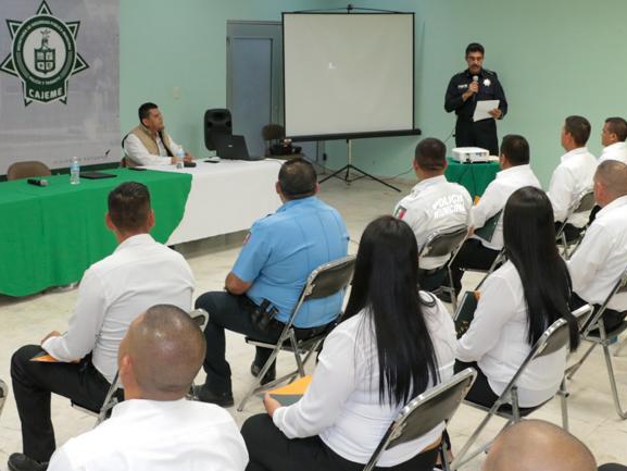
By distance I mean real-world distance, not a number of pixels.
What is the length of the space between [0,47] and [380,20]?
4.61 meters

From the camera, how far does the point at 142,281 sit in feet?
10.6

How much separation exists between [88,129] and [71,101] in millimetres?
353

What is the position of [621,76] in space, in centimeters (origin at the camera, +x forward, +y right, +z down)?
(945, 331, -171)

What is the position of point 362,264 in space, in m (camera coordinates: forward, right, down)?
(2.72, 0.15, 0.09)

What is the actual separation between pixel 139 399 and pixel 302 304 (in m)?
2.09

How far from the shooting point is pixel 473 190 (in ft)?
23.5

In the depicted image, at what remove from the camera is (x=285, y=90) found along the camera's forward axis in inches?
397

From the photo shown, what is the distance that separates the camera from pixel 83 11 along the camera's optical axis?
866cm

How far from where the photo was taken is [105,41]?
891 centimetres

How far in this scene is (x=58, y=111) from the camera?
28.2ft

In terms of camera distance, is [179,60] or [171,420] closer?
[171,420]

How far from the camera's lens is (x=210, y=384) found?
4.30 metres

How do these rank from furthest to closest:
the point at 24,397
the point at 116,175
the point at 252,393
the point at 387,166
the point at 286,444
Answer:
the point at 387,166
the point at 116,175
the point at 252,393
the point at 24,397
the point at 286,444

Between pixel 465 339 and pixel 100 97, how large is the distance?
6.55 m

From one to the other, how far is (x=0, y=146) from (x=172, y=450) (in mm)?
6930

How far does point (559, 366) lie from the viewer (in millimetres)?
3380

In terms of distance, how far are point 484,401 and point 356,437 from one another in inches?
36.0

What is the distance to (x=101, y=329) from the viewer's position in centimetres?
326

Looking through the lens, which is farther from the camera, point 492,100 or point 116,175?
point 492,100

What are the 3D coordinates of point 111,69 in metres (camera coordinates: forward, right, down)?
(9.01, -2.10, -1.73)

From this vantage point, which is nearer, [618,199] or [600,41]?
[618,199]

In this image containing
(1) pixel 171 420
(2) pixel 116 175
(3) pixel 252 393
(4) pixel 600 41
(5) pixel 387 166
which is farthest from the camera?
(5) pixel 387 166
